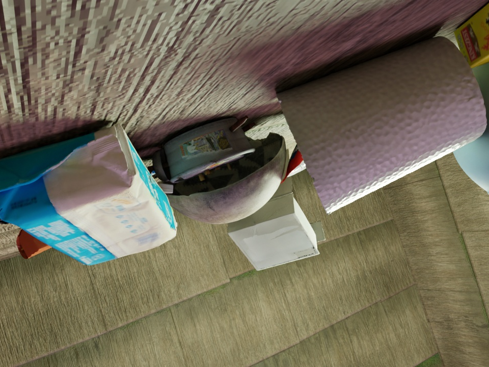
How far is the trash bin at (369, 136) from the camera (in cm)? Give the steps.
Endpoints: (301, 153), (476, 79)
True size ≈ 18.7 cm
Apparent size = √((476 − 301)² + (153 − 79)²) = 190 px
Focal length ≈ 470 px
Depth = focal length × true size / apparent size = 470 × 18.7 / 190 = 46.3 cm
